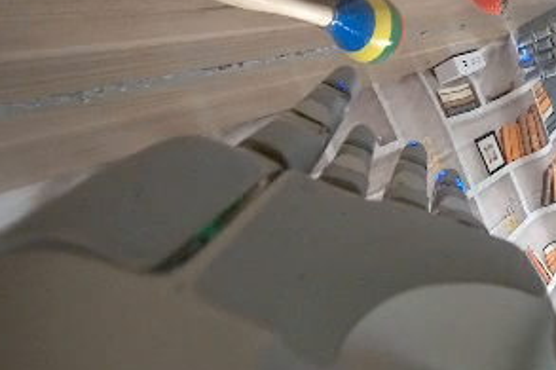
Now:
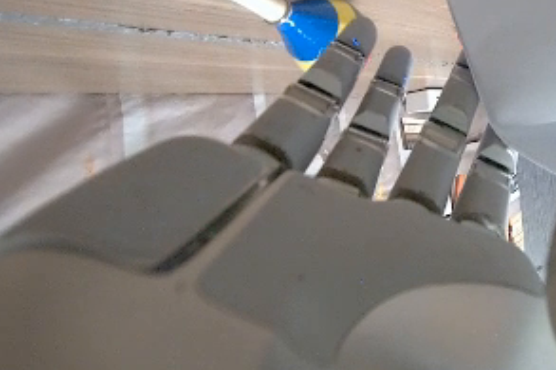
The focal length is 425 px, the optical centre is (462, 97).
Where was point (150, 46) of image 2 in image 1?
[225, 82]
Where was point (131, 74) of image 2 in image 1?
[209, 113]
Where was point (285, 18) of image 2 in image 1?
[334, 20]
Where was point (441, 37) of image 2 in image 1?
[455, 2]
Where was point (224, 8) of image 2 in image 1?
[280, 30]
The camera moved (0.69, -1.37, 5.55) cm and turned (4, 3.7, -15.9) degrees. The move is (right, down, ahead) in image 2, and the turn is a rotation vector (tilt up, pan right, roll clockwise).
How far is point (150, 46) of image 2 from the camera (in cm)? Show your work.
Match in image 1: (225, 82)
Lens distortion: small
Corrected for the turn = (225, 82) rotated by (-4, -3.7, 15.9) degrees = (199, 41)
Shift in x = 199 - 150 = 49 px
Pixels from centre = 199 - 462 = -263 px
Depth = (focal length * move right - pixels from centre * move ahead) / shift = (425 * 0.69 - (-263) * 5.55) / 49 = (293.25 - (-1459.65)) / 49 = 1752.9 / 49 = 35.8 cm
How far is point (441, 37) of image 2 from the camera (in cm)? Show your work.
Match in image 1: (455, 2)
Lens distortion: small, but non-square pixels can throw off triangulation
Depth ≈ 49.3 cm
